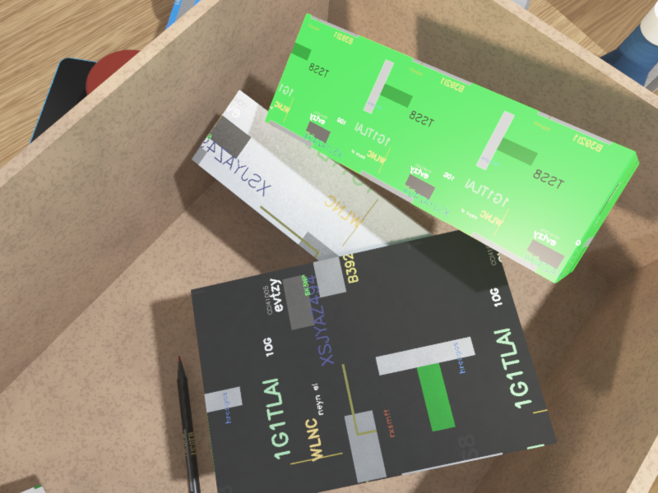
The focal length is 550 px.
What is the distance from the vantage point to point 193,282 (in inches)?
21.12

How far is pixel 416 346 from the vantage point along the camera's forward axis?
35.0 centimetres

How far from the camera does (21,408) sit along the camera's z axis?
488 millimetres

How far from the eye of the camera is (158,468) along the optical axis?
480mm

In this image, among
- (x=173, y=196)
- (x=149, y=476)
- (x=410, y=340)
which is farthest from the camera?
(x=173, y=196)

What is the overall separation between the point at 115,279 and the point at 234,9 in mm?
279

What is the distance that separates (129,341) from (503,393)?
34.3 cm

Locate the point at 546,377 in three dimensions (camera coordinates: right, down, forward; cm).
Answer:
(21.0, 12.6, 53.0)

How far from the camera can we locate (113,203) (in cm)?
43.9

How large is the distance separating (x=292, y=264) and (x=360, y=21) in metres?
0.241

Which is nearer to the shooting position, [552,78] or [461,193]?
[461,193]

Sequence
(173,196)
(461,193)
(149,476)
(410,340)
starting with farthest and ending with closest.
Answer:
(173,196) → (149,476) → (410,340) → (461,193)

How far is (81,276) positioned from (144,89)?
186mm

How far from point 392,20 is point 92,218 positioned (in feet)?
0.997

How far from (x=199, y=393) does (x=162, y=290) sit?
4.17 inches

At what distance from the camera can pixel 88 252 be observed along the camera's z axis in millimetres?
457

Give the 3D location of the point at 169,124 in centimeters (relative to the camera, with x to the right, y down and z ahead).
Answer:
(-12.5, -9.6, 43.3)

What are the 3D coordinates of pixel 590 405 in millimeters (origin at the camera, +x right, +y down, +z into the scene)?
(193, 117, 405)

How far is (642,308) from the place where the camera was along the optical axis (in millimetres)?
444

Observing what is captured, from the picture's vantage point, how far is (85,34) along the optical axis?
626mm

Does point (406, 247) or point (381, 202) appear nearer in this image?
point (406, 247)

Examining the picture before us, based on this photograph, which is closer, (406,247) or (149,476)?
(406,247)

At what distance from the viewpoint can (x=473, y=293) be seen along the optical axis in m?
0.355
